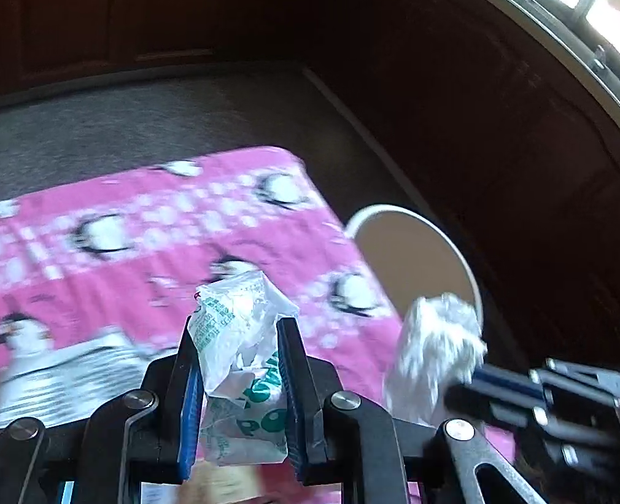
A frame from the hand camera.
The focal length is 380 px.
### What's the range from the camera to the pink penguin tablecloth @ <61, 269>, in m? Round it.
0.27 m

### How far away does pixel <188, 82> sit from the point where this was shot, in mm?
1291 mm

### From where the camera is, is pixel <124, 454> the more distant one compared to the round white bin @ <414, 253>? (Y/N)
N

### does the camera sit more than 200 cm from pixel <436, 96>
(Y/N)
N

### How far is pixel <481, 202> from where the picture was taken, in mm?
1147 mm

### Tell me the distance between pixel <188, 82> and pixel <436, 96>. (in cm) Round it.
91 cm

